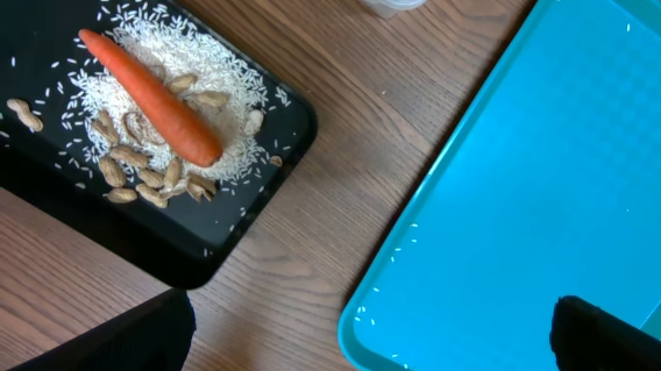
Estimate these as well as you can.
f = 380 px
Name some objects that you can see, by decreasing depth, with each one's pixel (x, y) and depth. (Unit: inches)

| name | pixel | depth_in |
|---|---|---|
| peanut | [206, 184] | 12.5 |
| peanut | [148, 193] | 12.4 |
| peanut | [116, 195] | 12.3 |
| peanut | [154, 179] | 12.2 |
| peanut | [172, 175] | 12.2 |
| peanut | [255, 118] | 12.1 |
| peanut | [113, 175] | 12.1 |
| peanut | [119, 152] | 11.9 |
| peanut | [111, 136] | 11.9 |
| peanut | [214, 99] | 11.7 |
| peanut | [18, 106] | 11.5 |
| white rice pile | [176, 47] | 11.4 |
| peanut | [180, 84] | 11.4 |
| orange carrot | [187, 135] | 10.9 |

